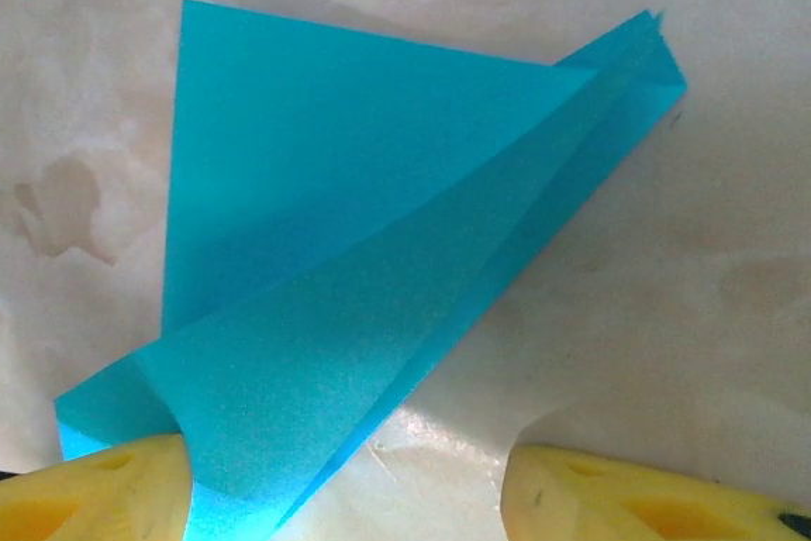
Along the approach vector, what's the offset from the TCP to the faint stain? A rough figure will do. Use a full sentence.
For the fingertips to be even with the faint stain, the arm must advance 68 mm.
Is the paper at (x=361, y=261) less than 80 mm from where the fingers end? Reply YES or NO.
YES
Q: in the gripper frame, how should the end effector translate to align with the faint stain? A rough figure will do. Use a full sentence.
Aligning the claw with the faint stain in the gripper's frame takes 78 mm to the left and 21 mm up.
